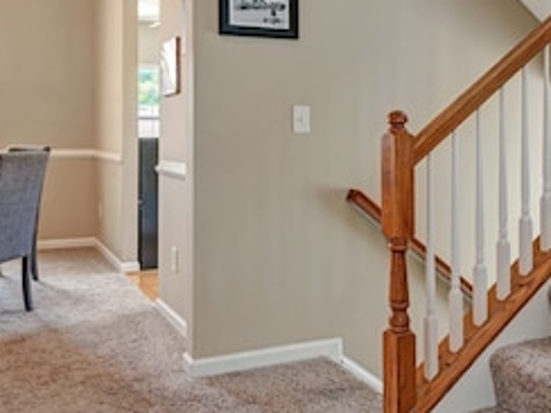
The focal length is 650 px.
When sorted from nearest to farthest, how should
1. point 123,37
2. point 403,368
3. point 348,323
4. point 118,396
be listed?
point 403,368, point 118,396, point 348,323, point 123,37

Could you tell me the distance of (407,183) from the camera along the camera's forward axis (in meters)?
1.87

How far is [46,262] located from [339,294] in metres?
2.92

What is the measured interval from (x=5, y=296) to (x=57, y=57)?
2.42m

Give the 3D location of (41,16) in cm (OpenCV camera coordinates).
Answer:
(-204, -166, 551)

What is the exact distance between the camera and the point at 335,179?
3.06 metres

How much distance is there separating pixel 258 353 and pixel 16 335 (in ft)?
4.31

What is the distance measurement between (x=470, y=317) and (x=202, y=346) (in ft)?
4.02

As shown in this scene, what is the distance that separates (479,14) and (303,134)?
1205 mm

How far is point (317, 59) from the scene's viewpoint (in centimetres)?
297

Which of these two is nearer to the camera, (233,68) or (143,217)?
(233,68)

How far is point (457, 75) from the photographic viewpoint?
130 inches

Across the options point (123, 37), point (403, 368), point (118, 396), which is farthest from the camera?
point (123, 37)

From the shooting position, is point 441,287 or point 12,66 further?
point 12,66

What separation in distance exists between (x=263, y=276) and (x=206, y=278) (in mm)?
268

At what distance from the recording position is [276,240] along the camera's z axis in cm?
296

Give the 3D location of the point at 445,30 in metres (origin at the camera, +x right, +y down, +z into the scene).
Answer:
(0.87, -0.91, 3.24)

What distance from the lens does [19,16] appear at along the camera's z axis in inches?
214

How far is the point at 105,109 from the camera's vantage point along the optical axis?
17.7 ft

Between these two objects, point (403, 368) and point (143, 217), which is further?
point (143, 217)

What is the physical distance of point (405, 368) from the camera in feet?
6.52

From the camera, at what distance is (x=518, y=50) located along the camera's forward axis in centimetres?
197

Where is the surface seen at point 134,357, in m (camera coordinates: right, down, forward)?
(-0.66, 0.69, 3.08)
